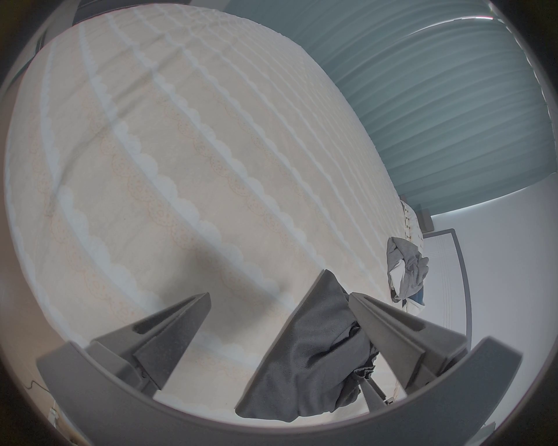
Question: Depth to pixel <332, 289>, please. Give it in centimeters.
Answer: 19.9 cm.

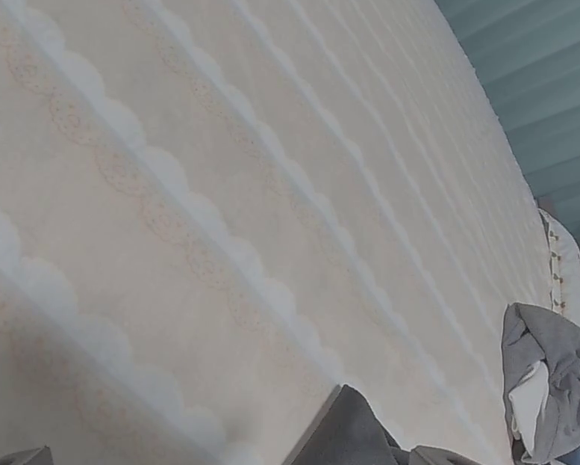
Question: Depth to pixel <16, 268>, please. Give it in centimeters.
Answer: 11.1 cm.

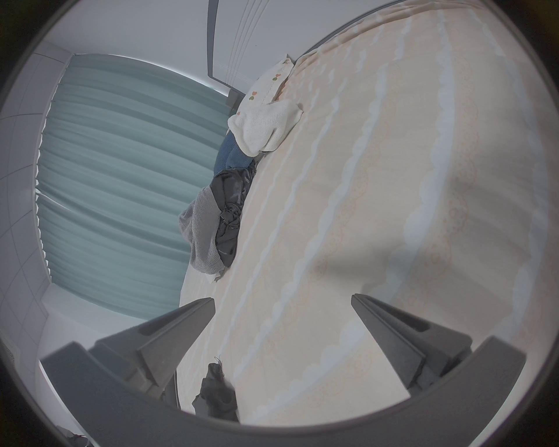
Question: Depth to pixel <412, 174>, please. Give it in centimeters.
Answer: 8.3 cm.

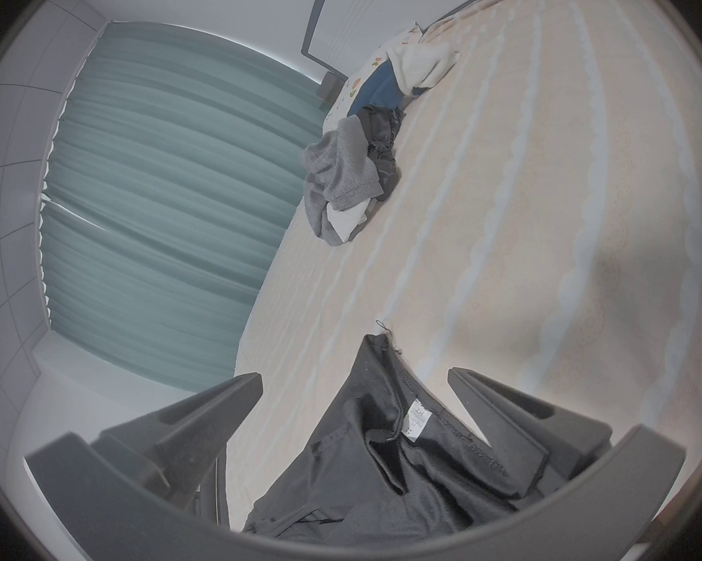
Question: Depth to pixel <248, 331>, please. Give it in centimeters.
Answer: 121.7 cm.

